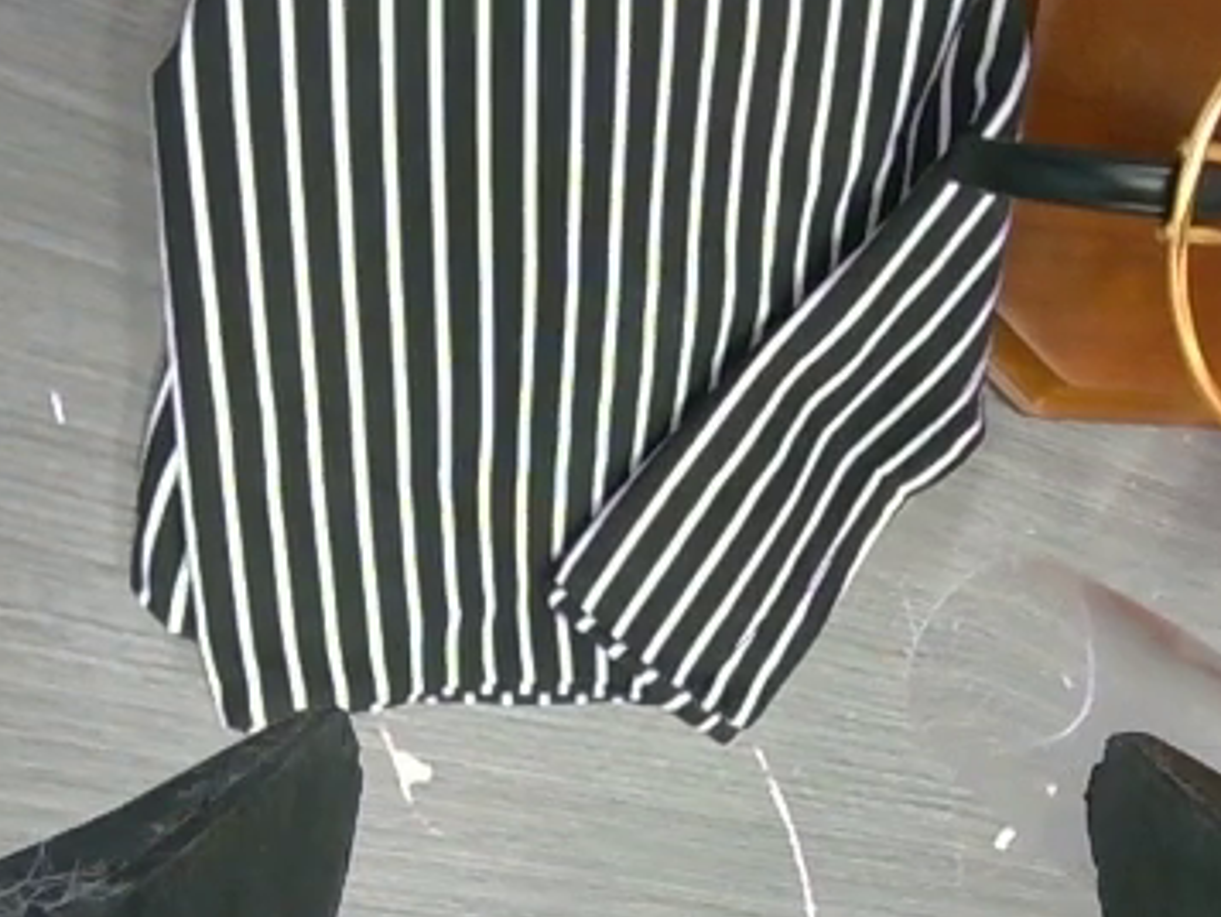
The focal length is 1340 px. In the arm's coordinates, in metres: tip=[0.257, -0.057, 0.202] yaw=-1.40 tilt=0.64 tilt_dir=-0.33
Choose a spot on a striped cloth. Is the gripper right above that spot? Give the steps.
Striped cloth: pixel (583, 272)
Spot straight below the gripper: (470, 422)
Error right in the image ≈ 0.026 m
Error up in the image ≈ 0.033 m
Image right, in the arm's axes = (cos(yaw), sin(yaw)) = (cos(-1.40), sin(-1.40)) = (0.170, -0.985)
Image up, in the arm's axes = (-sin(yaw), cos(yaw)) = (0.985, 0.170)
Move = error right × image right + error up × image up = 0.026 × (0.170, -0.985) + 0.033 × (0.985, 0.170) = (0.037, -0.020) m
Goal = tip + move = (0.257, -0.057) + (0.037, -0.020) = (0.294, -0.077) m
Length of the move = √(0.037² + (-0.020)²) = 0.042 m
Lined up (within 0.02 m)? 0.042 ≥ 0.02, so no
